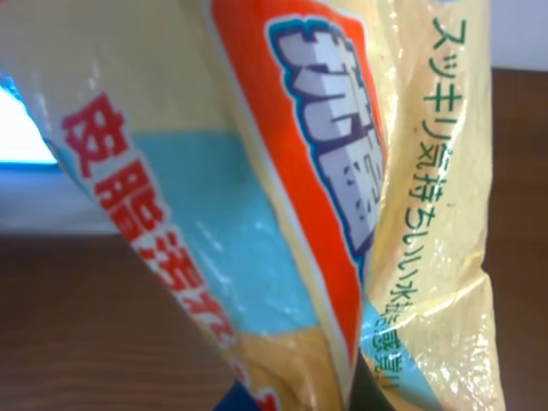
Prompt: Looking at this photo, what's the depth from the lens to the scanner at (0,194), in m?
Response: Approximately 0.249 meters

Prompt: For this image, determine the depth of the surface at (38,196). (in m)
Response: Approximately 0.250 meters

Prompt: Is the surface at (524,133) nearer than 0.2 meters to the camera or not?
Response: No

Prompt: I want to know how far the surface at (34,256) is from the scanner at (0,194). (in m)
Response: Approximately 0.046 meters

